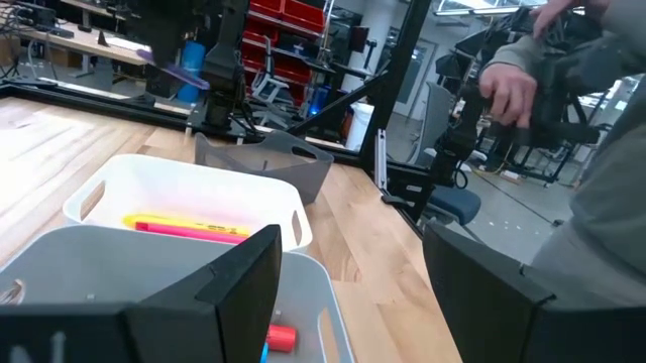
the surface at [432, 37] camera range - 4.384 metres
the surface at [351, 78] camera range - 3.767 metres
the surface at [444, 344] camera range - 0.340 metres
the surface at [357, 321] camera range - 0.334 metres
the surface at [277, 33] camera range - 3.706 metres
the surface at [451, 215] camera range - 1.842 metres
